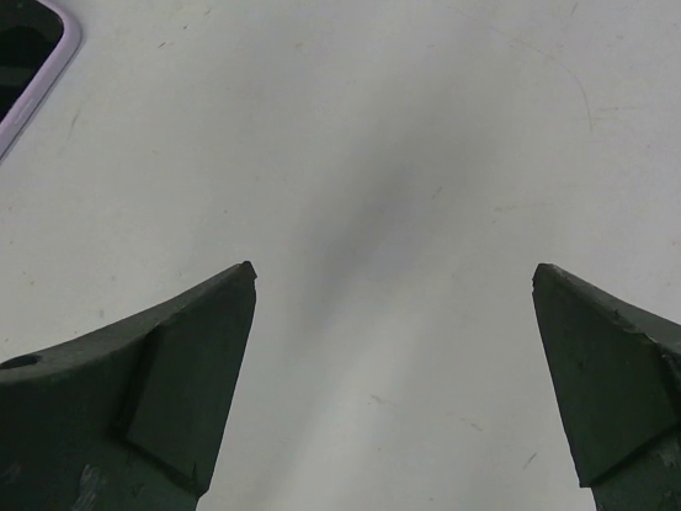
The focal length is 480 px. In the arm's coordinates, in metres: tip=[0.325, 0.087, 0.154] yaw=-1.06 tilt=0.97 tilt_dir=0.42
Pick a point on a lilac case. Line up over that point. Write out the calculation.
Lilac case: at (31, 97)
Spot straight below the gripper: (364, 265)
Gap right in the picture ≈ -0.180 m
Gap up in the picture ≈ 0.090 m
Picture right, in the arm's axes = (cos(yaw), sin(yaw)) = (cos(-1.06), sin(-1.06)) = (0.489, -0.872)
Picture up, in the arm's axes = (-sin(yaw), cos(yaw)) = (0.872, 0.489)
Move = gap right × picture right + gap up × picture up = -0.180 × (0.489, -0.872) + 0.090 × (0.872, 0.489) = (-0.010, 0.201) m
Target = tip + move = (0.325, 0.087) + (-0.010, 0.201) = (0.315, 0.288) m
Distance to move = √((-0.010)² + 0.201²) = 0.201 m
Lined up before the move (within 0.02 m)? 0.201 ≥ 0.02, so no
